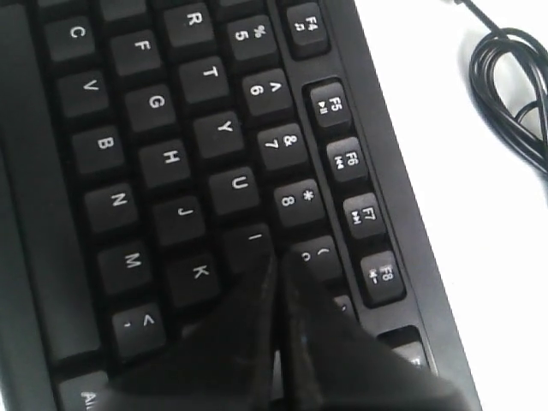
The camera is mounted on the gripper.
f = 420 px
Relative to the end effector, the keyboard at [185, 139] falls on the left.
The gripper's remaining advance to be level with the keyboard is 3.4 cm.
